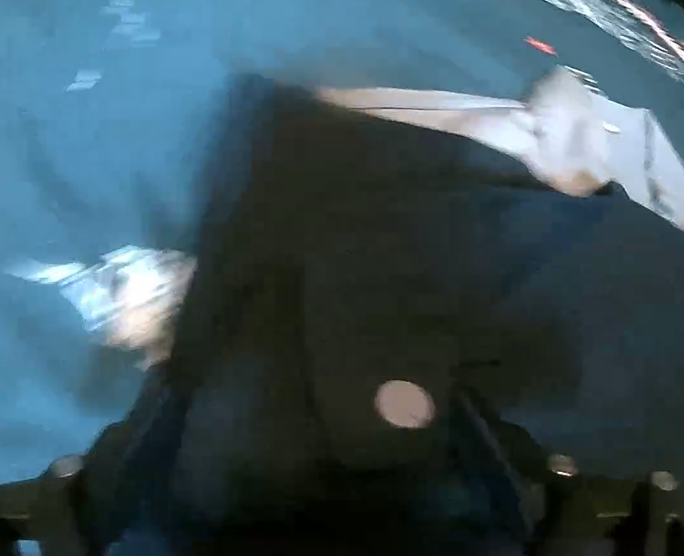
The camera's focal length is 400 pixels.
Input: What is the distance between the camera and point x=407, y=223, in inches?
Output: 5.8 inches
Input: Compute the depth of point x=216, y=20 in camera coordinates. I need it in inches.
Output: 9.2 inches
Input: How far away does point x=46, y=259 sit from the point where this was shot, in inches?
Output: 5.0 inches
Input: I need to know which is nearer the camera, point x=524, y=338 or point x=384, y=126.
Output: Point x=524, y=338
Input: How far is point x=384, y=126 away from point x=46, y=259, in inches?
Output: 6.6 inches
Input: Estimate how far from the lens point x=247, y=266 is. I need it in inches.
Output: 5.5 inches
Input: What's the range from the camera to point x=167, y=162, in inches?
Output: 6.3 inches
